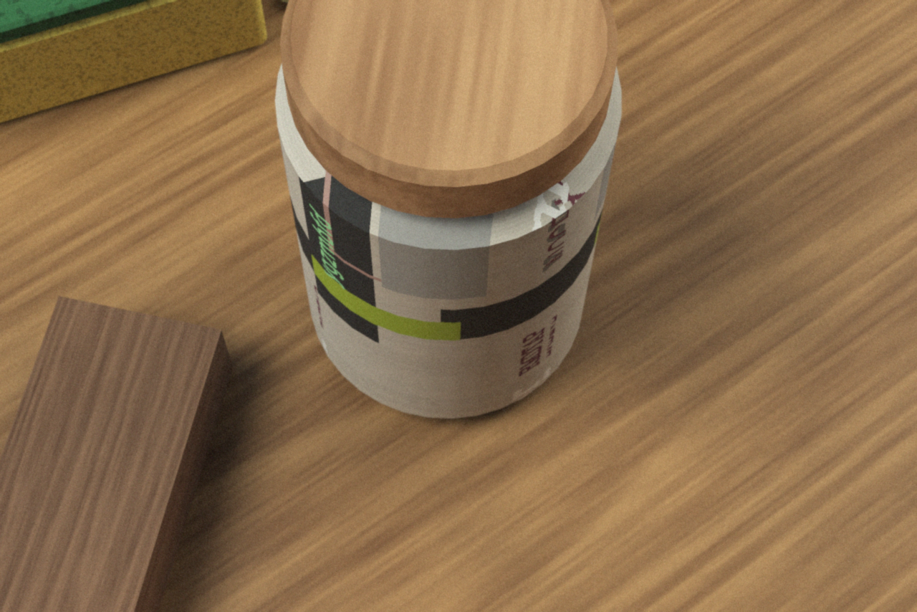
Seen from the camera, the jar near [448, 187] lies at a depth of 26.0 cm.
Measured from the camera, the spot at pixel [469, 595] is 34.0 cm away.
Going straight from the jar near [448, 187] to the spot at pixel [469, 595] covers 11.5 cm.
